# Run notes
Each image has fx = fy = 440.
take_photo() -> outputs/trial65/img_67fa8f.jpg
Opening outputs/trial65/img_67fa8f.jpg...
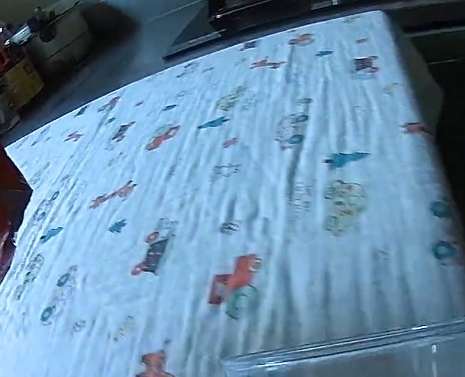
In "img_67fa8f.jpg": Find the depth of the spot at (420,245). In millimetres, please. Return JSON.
{"value_mm": 217}
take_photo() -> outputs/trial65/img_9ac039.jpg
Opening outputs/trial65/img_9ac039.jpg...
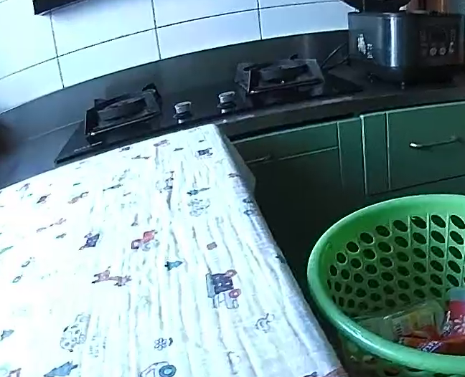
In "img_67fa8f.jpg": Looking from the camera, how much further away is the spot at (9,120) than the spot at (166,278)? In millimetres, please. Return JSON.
{"value_mm": 682}
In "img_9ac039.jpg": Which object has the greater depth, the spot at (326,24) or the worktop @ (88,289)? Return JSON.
{"value": "spot at (326,24)"}
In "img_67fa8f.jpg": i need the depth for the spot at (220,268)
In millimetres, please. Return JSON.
{"value_mm": 268}
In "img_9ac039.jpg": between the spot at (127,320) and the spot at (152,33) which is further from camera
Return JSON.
{"value": "spot at (152,33)"}
